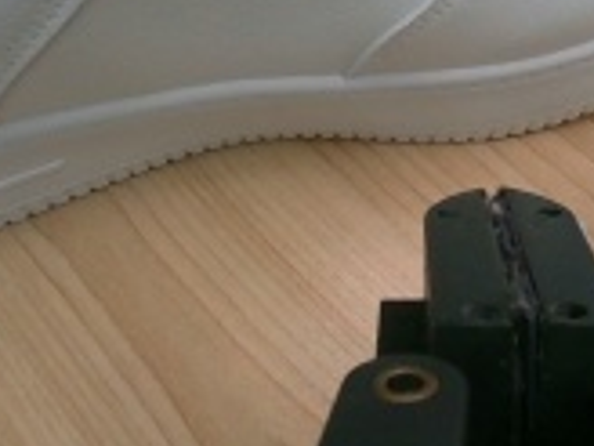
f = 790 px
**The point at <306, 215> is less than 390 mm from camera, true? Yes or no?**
Yes

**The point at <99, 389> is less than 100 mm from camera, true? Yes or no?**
No

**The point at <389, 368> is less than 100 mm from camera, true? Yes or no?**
Yes

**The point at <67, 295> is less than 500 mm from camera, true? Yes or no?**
Yes

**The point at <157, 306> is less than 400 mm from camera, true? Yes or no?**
Yes

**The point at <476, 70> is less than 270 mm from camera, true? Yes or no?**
Yes

